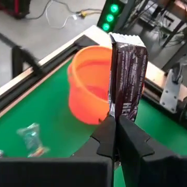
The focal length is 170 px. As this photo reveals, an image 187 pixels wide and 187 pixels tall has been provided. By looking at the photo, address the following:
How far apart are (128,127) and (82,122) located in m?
0.29

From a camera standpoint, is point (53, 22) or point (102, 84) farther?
point (53, 22)

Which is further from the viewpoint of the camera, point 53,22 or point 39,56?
point 53,22

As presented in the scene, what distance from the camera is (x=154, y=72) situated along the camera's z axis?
55.6cm

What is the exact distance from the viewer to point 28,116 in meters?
0.34

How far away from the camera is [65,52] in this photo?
1.537ft

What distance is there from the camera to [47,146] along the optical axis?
31.9cm

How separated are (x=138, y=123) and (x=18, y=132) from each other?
27.1cm

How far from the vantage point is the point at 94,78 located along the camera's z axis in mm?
385

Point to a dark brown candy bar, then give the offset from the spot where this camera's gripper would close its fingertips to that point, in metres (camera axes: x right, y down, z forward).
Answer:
[127,78], offset (0.004, -0.029, -0.010)

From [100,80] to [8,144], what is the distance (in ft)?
0.73

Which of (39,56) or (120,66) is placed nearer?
(120,66)

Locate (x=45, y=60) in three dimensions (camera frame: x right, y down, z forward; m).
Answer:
(-0.119, -0.082, 0.426)

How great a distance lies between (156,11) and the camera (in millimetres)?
2435

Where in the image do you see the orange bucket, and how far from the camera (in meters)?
(90, 82), 0.390 meters

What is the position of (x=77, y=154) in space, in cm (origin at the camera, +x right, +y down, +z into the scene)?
(-0.6, 2.2, 6.1)

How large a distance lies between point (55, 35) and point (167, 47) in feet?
4.95

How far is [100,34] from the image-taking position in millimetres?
580

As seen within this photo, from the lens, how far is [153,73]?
55.0cm
